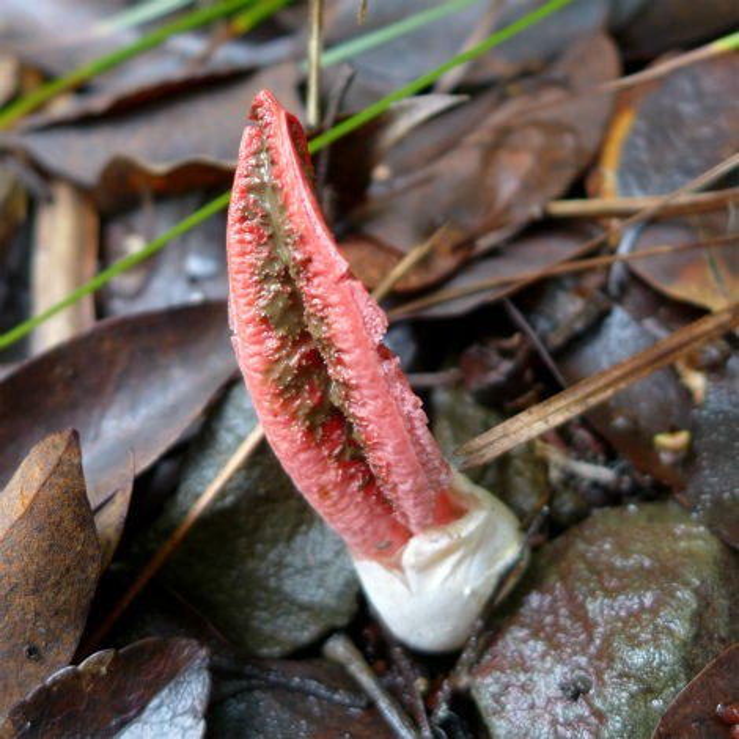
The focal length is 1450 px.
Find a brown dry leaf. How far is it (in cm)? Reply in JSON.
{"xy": [507, 159], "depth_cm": 25.4}
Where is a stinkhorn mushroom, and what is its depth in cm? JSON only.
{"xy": [351, 403], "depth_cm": 18.7}
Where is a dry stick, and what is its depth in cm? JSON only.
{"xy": [176, 535], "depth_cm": 22.6}
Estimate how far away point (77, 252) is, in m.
0.277
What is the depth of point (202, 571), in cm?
22.6
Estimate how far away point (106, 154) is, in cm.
27.1
